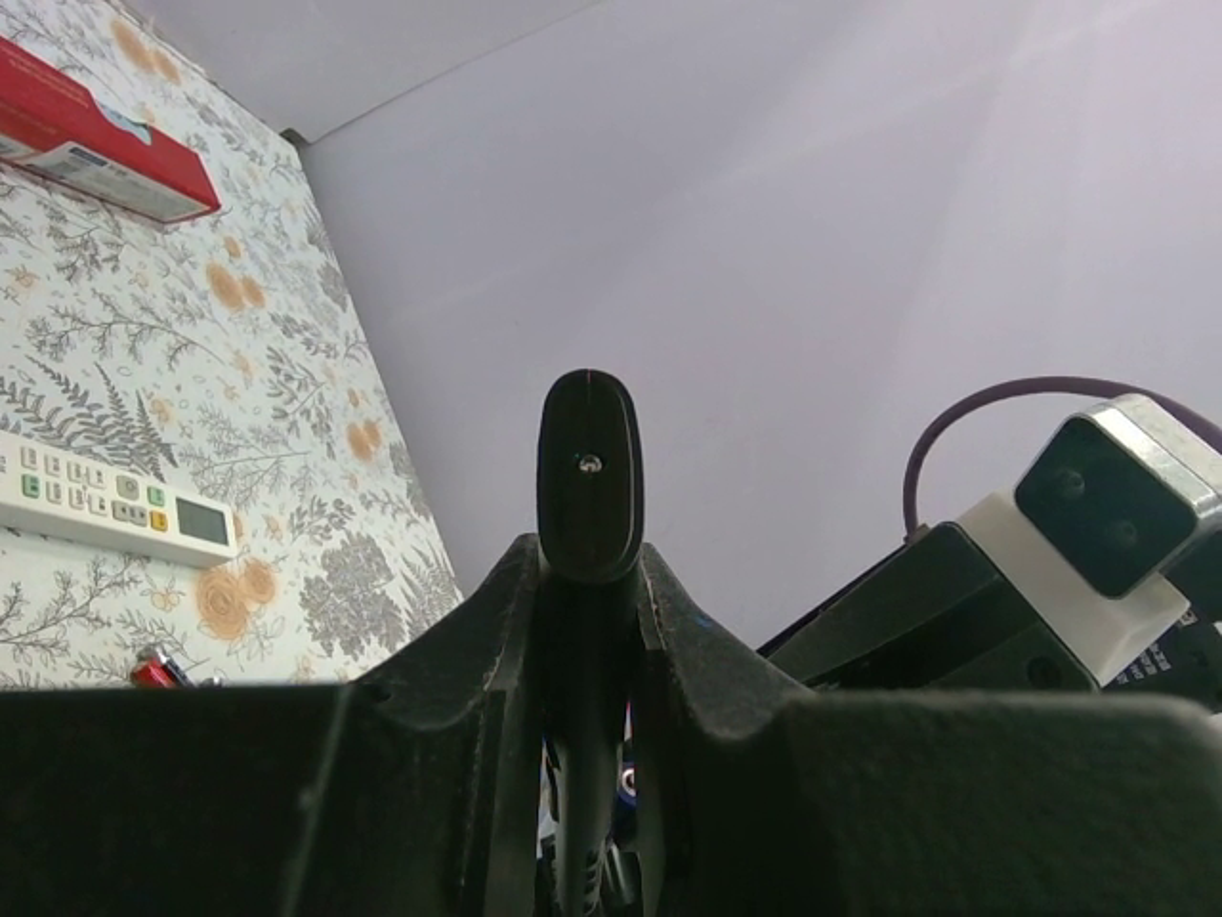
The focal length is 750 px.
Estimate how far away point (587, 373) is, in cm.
10.9
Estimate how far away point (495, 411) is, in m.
0.843
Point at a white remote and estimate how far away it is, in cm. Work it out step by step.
Position in the image: (115, 501)
Edges: (101, 545), (126, 470)
Apparent size = sqrt((126 - 101)**2 + (545 - 470)**2) = 79 px
Actual size ~ 3.8 cm
Depth = focal length * actual size / apparent size = 750 * 3.8 / 79 = 36.1 cm
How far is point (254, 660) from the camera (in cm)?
44.1
